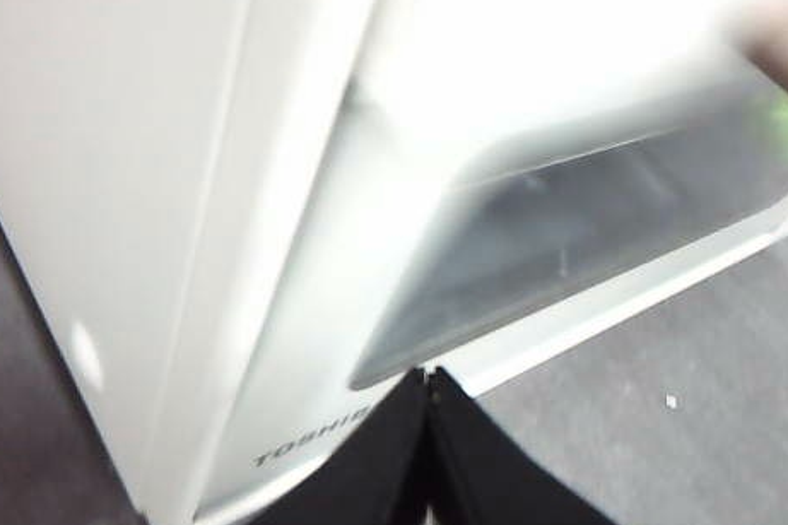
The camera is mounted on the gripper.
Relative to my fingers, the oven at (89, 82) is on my left.
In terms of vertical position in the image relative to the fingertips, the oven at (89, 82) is further up.
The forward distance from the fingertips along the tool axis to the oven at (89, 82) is 32 millimeters.
